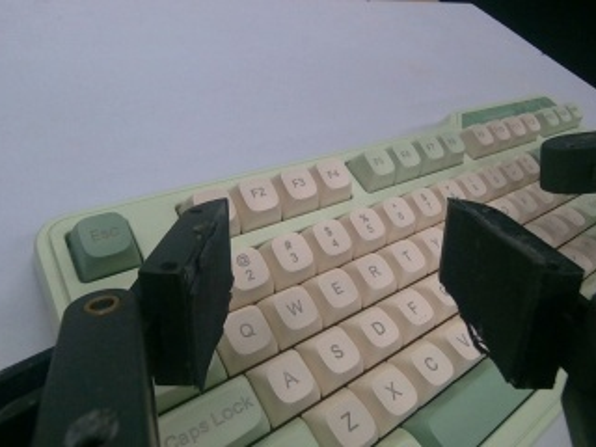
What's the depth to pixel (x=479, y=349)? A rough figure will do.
15 centimeters
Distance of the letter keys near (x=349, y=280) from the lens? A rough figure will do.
15 centimeters
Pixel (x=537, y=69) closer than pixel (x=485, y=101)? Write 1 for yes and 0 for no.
0
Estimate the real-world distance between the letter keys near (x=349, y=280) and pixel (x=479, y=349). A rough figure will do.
5 centimeters
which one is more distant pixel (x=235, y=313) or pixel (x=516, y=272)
pixel (x=235, y=313)
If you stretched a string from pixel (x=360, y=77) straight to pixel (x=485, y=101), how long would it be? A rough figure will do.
12 centimeters
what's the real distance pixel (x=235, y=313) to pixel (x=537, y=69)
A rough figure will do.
48 centimeters
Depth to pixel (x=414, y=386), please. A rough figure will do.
13 centimeters
